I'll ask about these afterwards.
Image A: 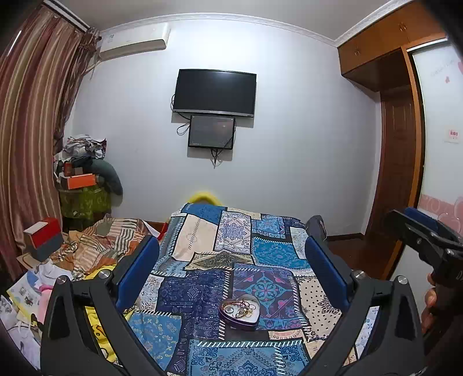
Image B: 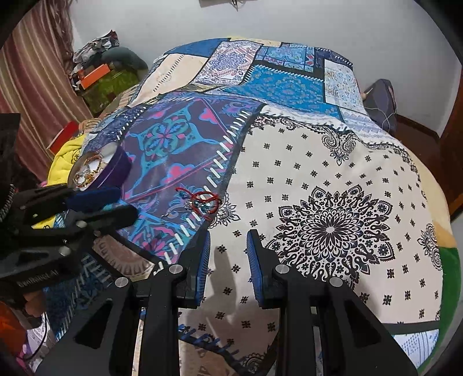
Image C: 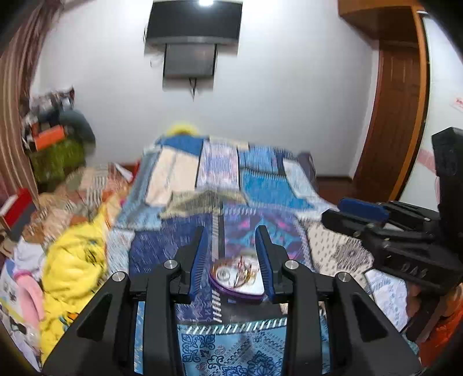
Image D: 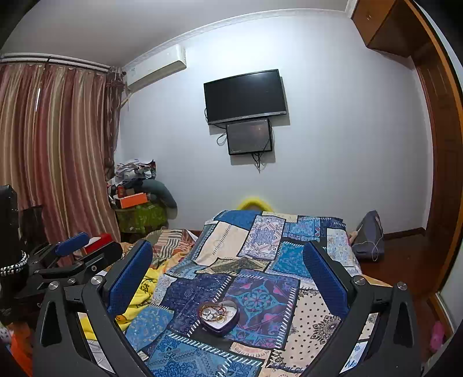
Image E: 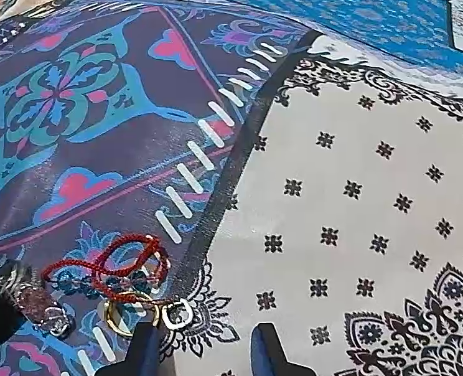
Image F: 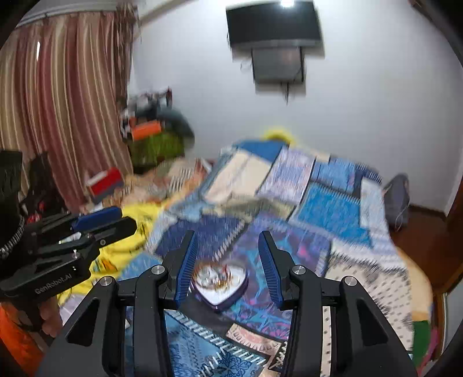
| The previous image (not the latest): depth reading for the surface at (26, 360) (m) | 0.11 |
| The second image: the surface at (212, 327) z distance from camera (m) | 0.11 |
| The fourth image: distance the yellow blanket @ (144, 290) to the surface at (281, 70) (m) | 1.88 |
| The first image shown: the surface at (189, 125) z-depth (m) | 1.55 |
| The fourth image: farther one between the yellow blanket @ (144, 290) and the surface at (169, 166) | surface at (169, 166) |
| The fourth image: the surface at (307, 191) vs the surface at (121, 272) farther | surface at (307, 191) |
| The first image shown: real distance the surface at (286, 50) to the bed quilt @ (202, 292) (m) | 2.14 |
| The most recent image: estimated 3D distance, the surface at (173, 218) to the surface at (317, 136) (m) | 1.30 |
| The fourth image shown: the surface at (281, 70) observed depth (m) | 1.33 |
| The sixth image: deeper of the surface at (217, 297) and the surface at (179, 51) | surface at (179, 51) |
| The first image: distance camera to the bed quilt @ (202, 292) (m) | 0.40 |
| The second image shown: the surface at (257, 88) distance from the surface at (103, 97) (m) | 1.54 |
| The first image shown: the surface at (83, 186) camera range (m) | 1.12 |
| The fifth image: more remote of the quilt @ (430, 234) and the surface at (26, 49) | surface at (26, 49) |
